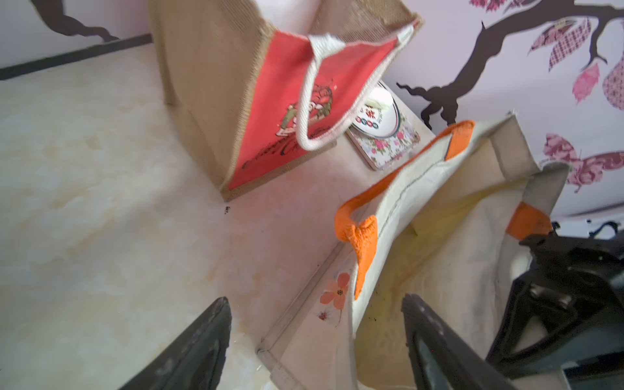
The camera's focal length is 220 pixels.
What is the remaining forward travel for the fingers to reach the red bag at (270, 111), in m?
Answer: Around 0.169 metres.
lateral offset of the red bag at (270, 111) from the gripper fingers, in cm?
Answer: Left by 4.5 centimetres.
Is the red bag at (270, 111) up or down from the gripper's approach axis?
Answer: Up.
